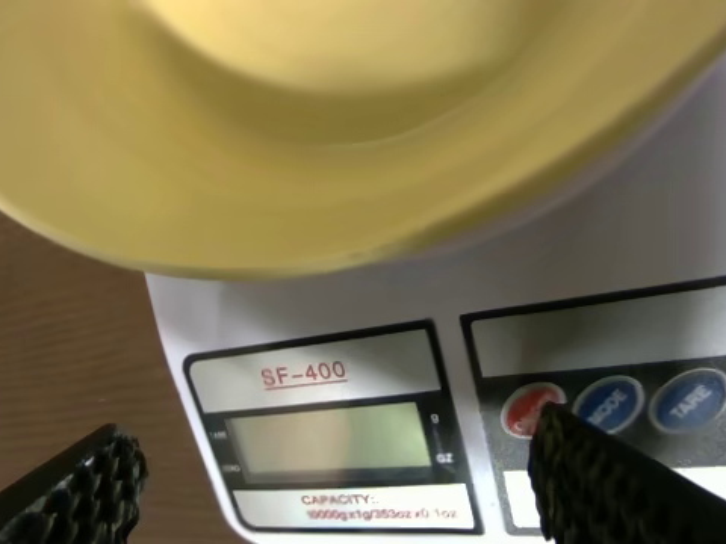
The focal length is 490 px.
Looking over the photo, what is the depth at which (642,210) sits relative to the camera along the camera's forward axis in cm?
9.4

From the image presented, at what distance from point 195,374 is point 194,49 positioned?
79mm

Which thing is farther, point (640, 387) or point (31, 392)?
point (31, 392)

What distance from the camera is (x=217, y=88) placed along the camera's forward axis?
89 mm

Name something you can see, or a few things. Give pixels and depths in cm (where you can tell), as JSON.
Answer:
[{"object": "pale yellow bowl", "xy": [372, 151]}, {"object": "scale", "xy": [297, 309], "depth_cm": 11.6}]

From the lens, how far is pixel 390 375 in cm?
11.4

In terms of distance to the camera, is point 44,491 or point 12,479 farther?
point 12,479

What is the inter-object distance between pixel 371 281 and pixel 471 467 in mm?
49

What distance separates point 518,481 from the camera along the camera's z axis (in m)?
0.11

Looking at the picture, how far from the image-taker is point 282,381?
0.12 metres

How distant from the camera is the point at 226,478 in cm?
13.4

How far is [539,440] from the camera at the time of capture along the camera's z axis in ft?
0.32

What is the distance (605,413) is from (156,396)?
131mm

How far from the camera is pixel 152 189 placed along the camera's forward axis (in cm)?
6.6

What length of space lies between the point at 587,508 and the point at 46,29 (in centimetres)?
11.6

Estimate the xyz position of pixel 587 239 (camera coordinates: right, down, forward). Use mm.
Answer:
(43, -6, 98)

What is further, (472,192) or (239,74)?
(239,74)

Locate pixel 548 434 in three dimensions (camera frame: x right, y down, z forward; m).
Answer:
(0.034, 0.030, 0.093)
